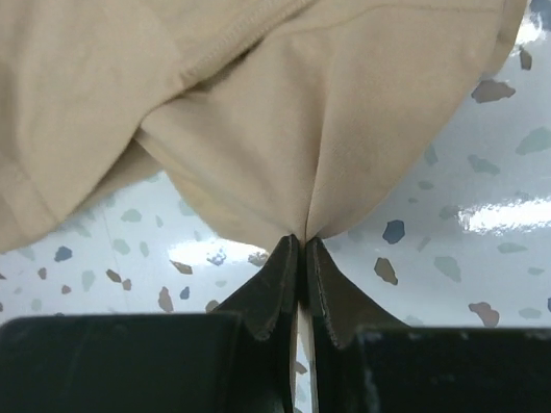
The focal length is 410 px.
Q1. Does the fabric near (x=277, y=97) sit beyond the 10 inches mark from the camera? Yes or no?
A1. no

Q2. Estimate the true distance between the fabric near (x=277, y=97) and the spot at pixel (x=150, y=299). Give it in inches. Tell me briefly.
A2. The fabric near (x=277, y=97) and the spot at pixel (x=150, y=299) are 7.3 inches apart.

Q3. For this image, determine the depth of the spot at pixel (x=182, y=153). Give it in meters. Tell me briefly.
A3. Relative to the camera, the spot at pixel (x=182, y=153) sits at a depth of 0.236 meters.

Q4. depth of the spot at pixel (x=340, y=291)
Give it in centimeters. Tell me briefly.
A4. The spot at pixel (x=340, y=291) is at a depth of 9.2 centimeters.

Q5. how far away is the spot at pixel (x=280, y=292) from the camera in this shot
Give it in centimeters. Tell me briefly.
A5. The distance between the lens and the spot at pixel (x=280, y=292) is 9.2 centimeters.

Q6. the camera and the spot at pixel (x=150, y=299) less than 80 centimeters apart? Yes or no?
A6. yes

